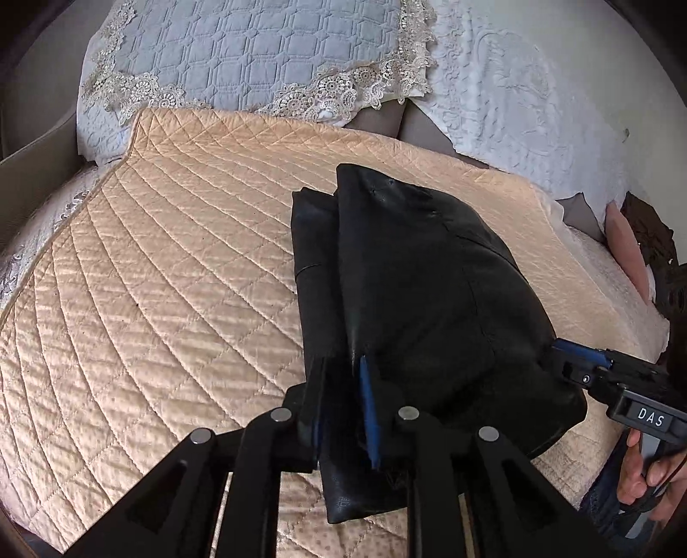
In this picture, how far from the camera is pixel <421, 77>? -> 377 millimeters
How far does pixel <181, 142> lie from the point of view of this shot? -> 322 millimeters
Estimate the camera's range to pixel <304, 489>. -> 98 millimeters
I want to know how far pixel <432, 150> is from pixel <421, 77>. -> 170 millimeters
